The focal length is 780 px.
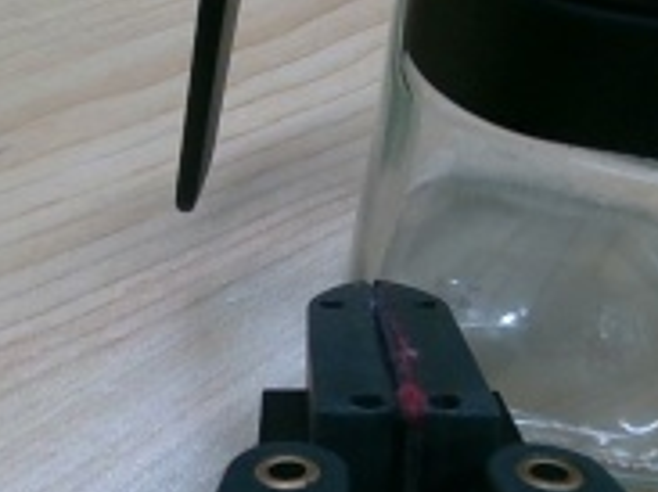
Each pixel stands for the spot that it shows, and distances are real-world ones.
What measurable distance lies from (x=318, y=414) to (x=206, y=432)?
0.055 m

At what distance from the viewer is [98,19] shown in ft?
0.697

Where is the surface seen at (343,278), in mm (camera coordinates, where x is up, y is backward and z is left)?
(-7, -156, -3)

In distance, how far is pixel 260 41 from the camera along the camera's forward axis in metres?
0.213

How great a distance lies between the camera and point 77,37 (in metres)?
0.205

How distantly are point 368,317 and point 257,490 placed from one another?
0.040 meters

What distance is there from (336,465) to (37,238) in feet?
0.344

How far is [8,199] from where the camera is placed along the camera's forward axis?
6.40 inches

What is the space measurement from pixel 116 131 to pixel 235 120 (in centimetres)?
2.8

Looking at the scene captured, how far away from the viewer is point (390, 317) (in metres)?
0.103

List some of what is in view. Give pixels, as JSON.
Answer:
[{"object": "jar", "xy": [616, 307]}, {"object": "black clasp", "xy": [210, 59]}]

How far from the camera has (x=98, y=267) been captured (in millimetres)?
152

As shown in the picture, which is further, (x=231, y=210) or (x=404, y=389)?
(x=231, y=210)

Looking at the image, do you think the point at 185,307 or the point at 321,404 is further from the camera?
the point at 185,307

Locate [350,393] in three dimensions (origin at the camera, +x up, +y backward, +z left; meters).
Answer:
(-0.016, -0.083, -0.002)

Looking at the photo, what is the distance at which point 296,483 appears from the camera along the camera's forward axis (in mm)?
70

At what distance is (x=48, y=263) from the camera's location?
15.1 centimetres

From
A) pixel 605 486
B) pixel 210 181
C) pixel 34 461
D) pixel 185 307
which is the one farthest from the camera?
pixel 210 181
